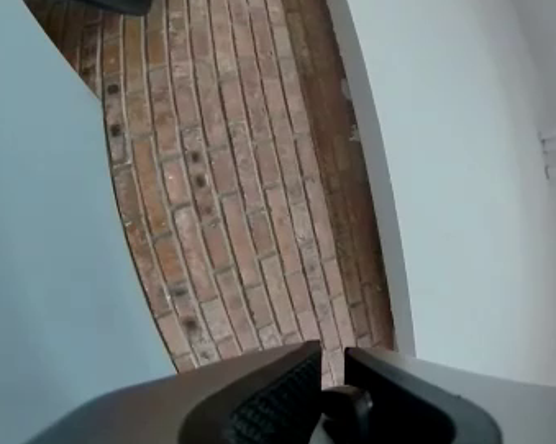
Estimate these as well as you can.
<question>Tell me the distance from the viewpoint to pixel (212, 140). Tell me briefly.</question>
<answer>Pixel (212, 140) appears at a camera distance of 62.1 cm.</answer>
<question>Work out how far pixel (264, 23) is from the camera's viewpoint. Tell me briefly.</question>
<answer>Pixel (264, 23) has a depth from the camera of 64.0 cm.</answer>
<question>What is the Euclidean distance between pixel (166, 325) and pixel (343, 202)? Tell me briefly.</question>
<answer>Between pixel (166, 325) and pixel (343, 202), the distance is 59.3 cm.</answer>
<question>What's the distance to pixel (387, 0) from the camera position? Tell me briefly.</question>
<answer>Seen from the camera, pixel (387, 0) lies at a depth of 60.3 cm.</answer>
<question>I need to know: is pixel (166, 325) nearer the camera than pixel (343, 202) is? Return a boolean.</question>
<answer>true</answer>
